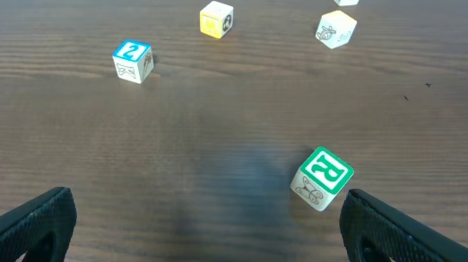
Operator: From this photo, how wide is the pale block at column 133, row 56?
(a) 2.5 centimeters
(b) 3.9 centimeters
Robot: b
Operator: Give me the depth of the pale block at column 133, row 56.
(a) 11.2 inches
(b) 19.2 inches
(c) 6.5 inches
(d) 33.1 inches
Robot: a
